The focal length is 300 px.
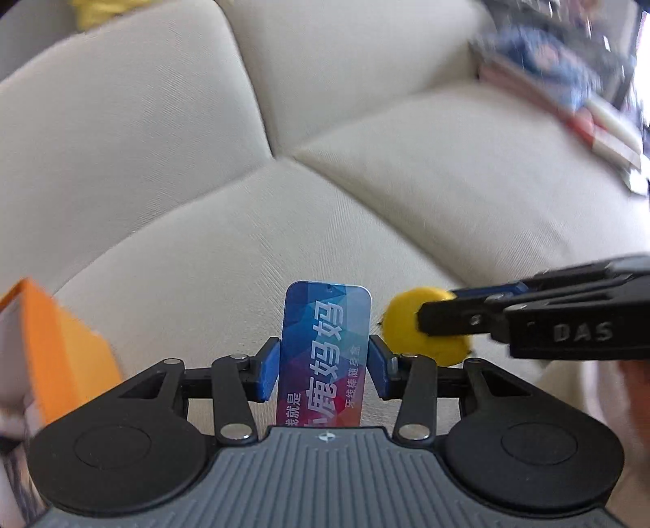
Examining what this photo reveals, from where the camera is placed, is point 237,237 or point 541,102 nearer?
point 237,237

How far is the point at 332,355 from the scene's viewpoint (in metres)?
0.127

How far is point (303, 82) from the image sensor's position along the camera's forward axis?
14.48 inches

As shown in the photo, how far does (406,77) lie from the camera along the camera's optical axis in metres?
0.469

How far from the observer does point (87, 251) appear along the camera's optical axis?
296 mm

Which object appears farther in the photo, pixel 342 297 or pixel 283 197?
pixel 283 197

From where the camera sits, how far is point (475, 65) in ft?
1.859

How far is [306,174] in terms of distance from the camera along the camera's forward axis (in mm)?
369

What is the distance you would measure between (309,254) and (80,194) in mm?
290

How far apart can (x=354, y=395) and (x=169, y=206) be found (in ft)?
1.113

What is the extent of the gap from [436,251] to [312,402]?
0.219 meters

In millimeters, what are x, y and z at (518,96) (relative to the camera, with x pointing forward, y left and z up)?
(516, -450, 417)

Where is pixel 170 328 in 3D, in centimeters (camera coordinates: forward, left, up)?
(24.6, 14.4, -5.1)

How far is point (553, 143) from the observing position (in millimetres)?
412

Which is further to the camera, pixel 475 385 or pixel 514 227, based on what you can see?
pixel 514 227

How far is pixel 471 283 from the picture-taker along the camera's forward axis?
0.267 m

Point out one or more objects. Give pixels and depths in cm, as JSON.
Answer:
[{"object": "beige sofa cushion", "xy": [228, 252], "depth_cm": 30.0}, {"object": "flat tin", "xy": [322, 358], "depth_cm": 12.6}]

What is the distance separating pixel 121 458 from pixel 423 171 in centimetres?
38.4
